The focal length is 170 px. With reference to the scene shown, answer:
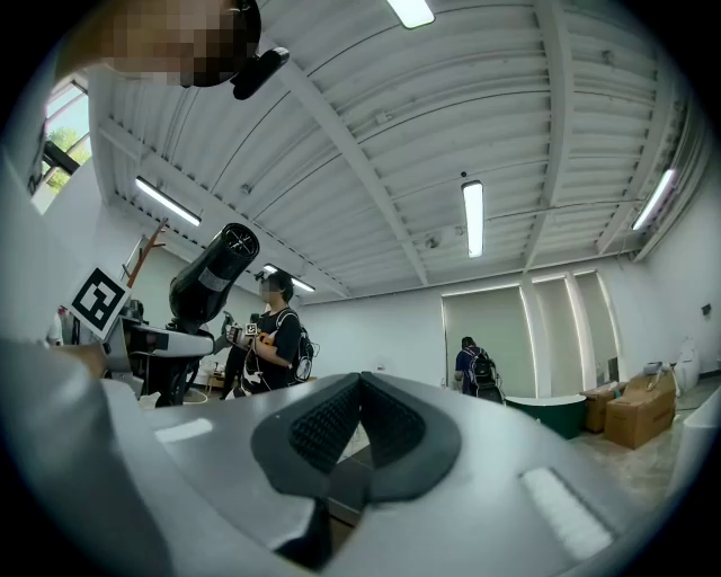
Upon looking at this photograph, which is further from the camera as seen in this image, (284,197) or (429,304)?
(429,304)

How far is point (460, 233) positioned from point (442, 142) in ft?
3.428

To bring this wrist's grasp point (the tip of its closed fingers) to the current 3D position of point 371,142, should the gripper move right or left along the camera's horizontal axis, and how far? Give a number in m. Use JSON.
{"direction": "right", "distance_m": 0.106}

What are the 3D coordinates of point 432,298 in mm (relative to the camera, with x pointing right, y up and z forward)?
(1484, -216, 3360)

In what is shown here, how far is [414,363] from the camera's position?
3014mm

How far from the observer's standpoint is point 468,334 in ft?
9.193

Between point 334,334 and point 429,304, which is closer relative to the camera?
point 429,304

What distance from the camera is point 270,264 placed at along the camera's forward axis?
2754 millimetres

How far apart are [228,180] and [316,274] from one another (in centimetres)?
219.9

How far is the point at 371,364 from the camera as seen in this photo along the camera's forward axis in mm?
3394

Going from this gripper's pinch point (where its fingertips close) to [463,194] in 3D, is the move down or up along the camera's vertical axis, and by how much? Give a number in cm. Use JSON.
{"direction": "up", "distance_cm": 90.7}

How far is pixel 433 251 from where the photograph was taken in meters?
2.642

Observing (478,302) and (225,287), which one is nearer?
(225,287)

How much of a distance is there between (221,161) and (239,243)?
231.9 cm

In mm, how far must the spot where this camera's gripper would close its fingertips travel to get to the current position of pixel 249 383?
1292

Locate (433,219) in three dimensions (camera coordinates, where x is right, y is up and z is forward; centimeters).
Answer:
(95.2, 89.5, 203.6)

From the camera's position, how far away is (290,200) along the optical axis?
1920 millimetres

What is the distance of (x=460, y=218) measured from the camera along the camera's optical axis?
194.9cm

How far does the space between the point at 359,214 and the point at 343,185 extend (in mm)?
469

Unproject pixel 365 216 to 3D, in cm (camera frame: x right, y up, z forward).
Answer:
(7.0, 92.8, 213.4)

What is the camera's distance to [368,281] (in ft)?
12.465

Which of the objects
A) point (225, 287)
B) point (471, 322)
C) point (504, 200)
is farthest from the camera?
point (471, 322)

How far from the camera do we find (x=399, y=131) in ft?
3.770

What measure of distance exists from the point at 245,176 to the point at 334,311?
3548mm

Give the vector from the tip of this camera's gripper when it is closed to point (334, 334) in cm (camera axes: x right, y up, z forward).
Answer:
(-65.3, -111.8, 406.2)

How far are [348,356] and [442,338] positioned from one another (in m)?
2.057

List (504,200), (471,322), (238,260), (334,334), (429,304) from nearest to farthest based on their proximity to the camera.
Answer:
1. (238,260)
2. (504,200)
3. (471,322)
4. (429,304)
5. (334,334)
